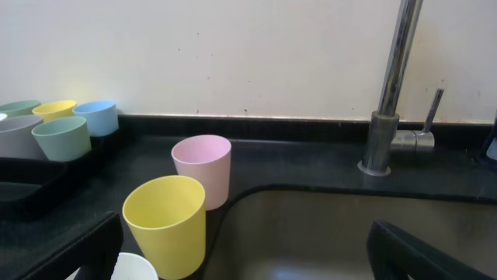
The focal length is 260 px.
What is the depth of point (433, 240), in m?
0.292
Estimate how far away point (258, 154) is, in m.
0.465
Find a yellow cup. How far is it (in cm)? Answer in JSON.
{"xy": [165, 205], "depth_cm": 27.1}
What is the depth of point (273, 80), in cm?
47.4
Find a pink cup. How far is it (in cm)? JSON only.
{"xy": [200, 154], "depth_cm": 35.0}
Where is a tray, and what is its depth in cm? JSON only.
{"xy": [54, 179], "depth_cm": 35.2}
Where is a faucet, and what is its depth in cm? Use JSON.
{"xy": [385, 138], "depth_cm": 38.2}
